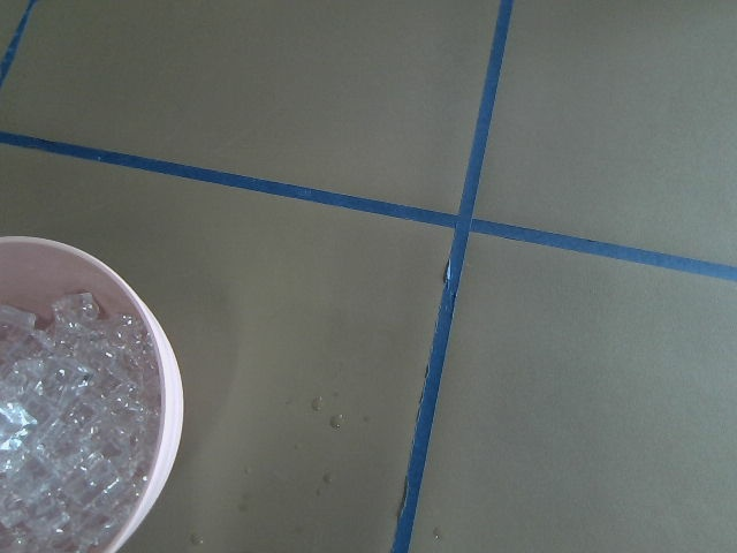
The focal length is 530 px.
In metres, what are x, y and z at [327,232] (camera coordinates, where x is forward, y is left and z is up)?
(0.394, 0.031, 0.032)

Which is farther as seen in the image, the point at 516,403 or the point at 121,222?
the point at 121,222

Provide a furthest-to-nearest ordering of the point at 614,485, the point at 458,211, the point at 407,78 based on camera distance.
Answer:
the point at 407,78 > the point at 458,211 > the point at 614,485

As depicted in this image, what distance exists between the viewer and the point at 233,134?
41.9 centimetres

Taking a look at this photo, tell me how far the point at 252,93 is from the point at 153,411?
253 mm

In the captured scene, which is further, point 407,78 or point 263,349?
point 407,78

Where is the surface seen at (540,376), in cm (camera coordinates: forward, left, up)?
(35.9, -11.5, -6.8)

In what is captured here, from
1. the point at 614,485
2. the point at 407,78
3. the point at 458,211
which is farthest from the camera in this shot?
the point at 407,78

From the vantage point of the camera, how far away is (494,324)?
36.9cm

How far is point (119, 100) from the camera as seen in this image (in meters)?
0.433

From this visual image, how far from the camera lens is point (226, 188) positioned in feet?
1.338

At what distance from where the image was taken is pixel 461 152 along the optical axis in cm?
40.4

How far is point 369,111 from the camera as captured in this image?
16.42 inches

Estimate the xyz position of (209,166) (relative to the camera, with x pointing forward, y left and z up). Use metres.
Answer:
(0.413, 0.125, 0.084)

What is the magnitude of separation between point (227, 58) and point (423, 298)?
10.10 inches

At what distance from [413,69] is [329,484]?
316 millimetres

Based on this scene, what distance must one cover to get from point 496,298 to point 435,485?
13.1cm

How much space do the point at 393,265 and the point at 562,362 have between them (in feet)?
0.437

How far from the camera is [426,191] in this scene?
1.303 feet

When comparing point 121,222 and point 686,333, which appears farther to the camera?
point 121,222

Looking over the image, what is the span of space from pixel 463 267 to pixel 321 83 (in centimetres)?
18.7

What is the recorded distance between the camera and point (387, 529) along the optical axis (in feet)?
1.116

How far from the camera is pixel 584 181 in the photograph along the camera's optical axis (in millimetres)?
392
